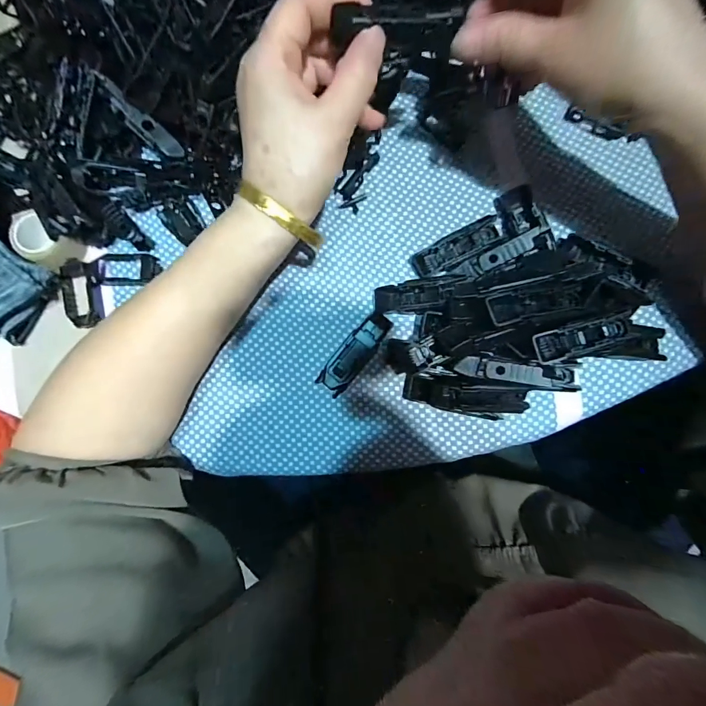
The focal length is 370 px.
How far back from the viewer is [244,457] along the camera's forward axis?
10.77 inches

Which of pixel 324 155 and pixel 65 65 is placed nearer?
pixel 324 155

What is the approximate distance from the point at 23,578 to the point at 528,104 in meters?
0.434

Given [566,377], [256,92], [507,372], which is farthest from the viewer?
[566,377]

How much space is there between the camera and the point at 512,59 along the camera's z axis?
0.606 feet

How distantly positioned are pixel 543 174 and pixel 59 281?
36.2 cm

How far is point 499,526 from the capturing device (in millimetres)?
280

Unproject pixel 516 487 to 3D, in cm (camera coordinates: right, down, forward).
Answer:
(13.1, 10.7, 29.9)

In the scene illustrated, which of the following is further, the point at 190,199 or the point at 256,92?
the point at 190,199

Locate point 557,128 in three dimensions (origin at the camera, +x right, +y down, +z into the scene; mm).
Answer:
(150, -165, 275)

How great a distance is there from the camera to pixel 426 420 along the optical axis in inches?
10.54

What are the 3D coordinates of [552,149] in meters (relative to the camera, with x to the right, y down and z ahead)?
(0.147, -0.149, 0.274)

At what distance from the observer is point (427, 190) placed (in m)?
0.279

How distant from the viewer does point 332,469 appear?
10.61 inches

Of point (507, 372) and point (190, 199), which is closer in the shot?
point (507, 372)

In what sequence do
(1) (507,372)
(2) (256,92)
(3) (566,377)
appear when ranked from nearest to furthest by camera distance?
(2) (256,92) < (1) (507,372) < (3) (566,377)

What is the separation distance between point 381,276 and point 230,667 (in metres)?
0.236

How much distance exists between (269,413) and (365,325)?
0.095 metres

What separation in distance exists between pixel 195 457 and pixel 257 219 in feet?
0.589

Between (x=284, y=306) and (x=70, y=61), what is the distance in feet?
0.669

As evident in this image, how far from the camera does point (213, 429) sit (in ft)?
0.905

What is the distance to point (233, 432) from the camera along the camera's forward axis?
275 millimetres

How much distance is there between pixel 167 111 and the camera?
0.259m
